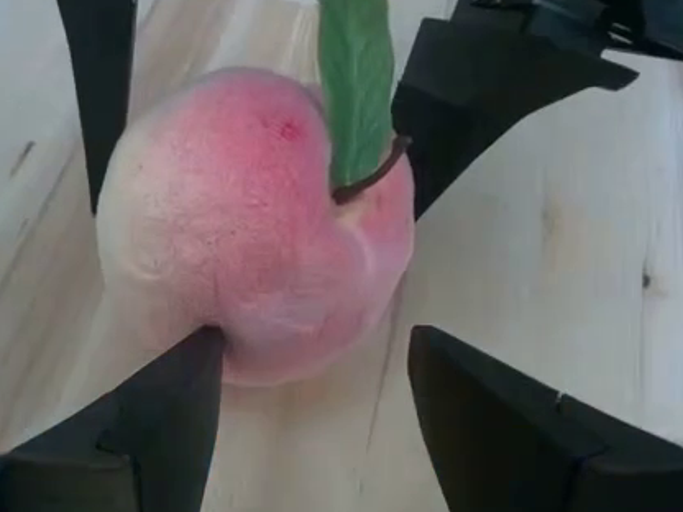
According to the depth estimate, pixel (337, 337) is 11.2 centimetres from the camera.
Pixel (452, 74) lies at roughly 14.6 centimetres from the camera.
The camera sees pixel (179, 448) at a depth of 7.0 centimetres.
